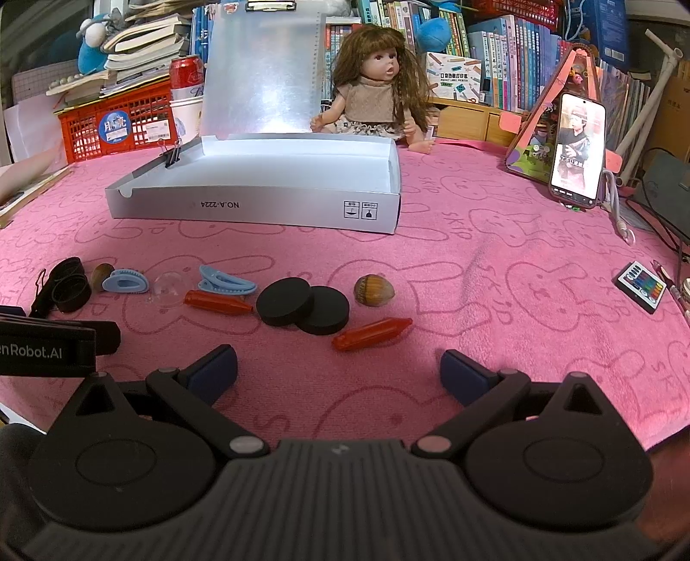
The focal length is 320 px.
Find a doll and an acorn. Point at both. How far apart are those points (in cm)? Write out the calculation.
Doll: pixel (379, 78), depth ≈ 46.6 cm
Acorn: pixel (374, 291), depth ≈ 18.6 cm
Gap across the image ≈ 34.1 cm
Depth gap = 46.6 - 18.6 = 28.0 cm
Total distance = sqrt(gap across the image^2 + depth gap^2) = sqrt(34.1^2 + 28.0^2) = 44.1 cm
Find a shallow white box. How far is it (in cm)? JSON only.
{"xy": [214, 176], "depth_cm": 36.6}
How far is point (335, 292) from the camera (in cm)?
18.9
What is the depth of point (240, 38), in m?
0.474
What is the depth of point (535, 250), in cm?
25.5
